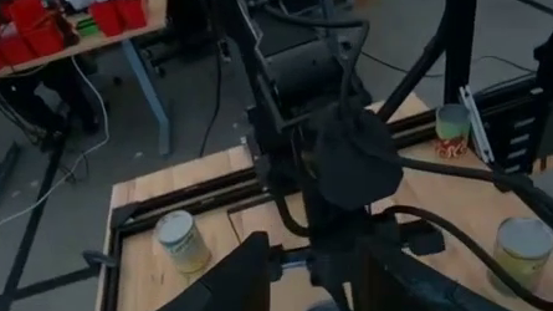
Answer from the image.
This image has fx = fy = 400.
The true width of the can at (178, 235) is 6.0 cm.
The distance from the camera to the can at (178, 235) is 66.2 cm.
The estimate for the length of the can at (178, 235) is 11.0 cm.
